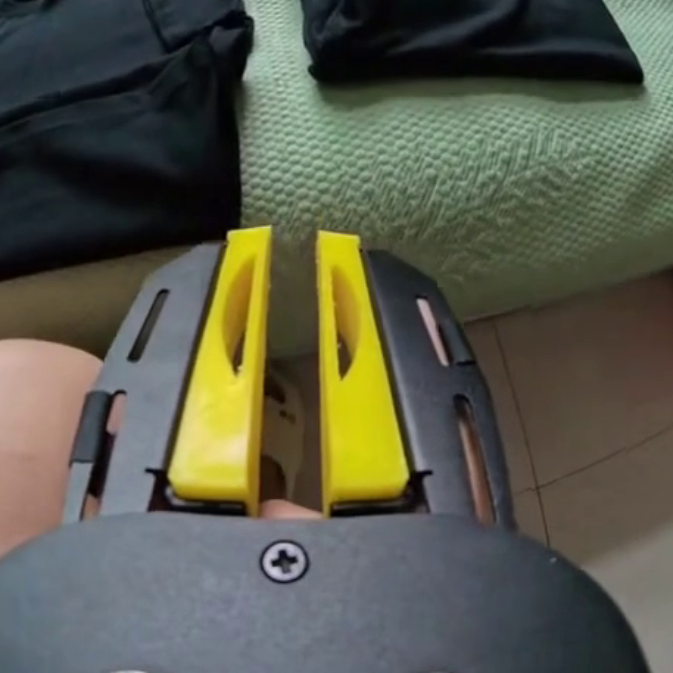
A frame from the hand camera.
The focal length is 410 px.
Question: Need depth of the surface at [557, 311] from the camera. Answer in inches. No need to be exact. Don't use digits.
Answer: Thirty-one inches

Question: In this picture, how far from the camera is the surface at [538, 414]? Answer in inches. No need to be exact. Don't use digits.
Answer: Twenty-nine inches

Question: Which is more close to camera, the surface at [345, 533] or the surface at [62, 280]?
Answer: The surface at [345, 533]

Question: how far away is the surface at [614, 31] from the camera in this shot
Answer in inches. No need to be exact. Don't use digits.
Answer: Ten inches

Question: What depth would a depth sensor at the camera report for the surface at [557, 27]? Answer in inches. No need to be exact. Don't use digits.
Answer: Ten inches

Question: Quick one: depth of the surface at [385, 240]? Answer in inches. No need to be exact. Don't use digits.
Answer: Ten inches

